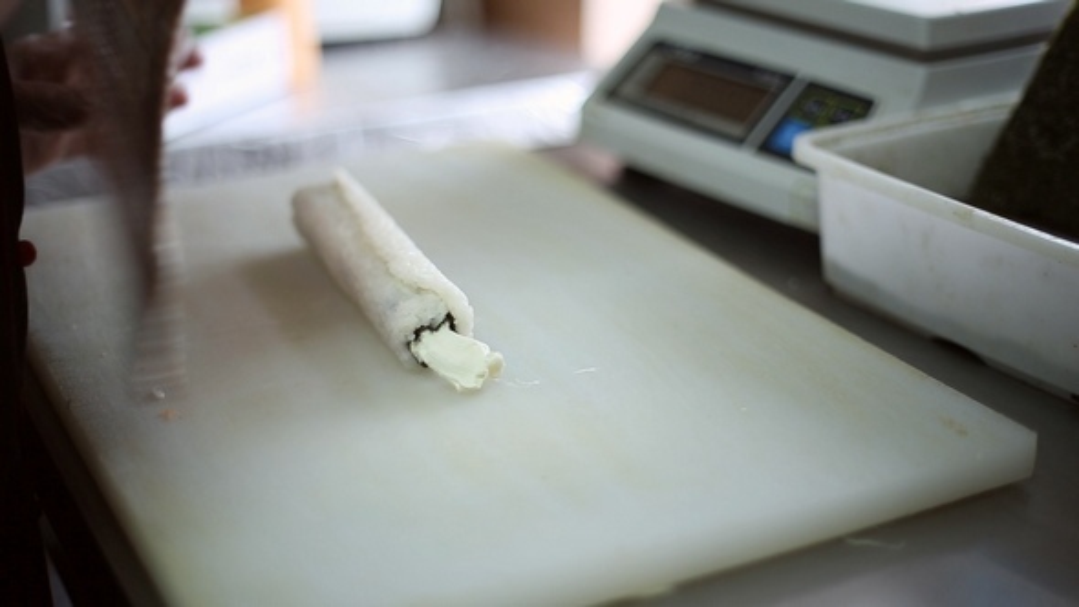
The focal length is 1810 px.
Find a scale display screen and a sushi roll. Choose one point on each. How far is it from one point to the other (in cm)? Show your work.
Scale display screen: at (734, 97), depth ~ 117.3 cm
Sushi roll: at (394, 282), depth ~ 98.1 cm
Offset across the image ~ 23.8 cm
Depth offset = 117.3 - 98.1 = 19.2 cm
Straight-line distance = sqrt(offset across the image**2 + depth offset**2) = sqrt(23.8**2 + 19.2**2) = 30.6 cm
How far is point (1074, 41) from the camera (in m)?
1.005
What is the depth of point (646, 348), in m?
0.991
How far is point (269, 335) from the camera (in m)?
1.019
